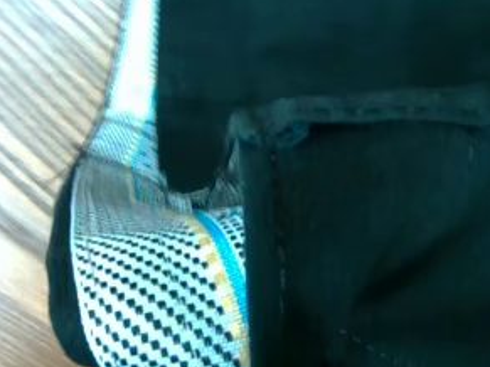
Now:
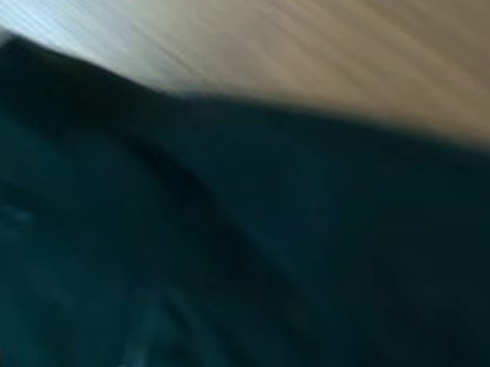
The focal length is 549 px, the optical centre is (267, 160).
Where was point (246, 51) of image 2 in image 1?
out of view
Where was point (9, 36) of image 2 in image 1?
out of view
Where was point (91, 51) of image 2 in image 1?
out of view
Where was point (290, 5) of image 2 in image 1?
out of view
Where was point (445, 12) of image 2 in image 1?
out of view
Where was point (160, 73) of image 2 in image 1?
out of view
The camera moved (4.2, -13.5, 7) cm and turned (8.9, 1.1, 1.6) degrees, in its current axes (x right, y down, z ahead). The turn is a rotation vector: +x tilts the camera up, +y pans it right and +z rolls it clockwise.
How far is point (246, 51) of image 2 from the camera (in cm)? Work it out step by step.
Same point in image 1: out of view, so can't triangulate
Depth by eye ≈ 25.2 cm
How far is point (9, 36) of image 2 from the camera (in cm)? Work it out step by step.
Same point in image 1: out of view, so can't triangulate
Depth by eye ≈ 23.7 cm
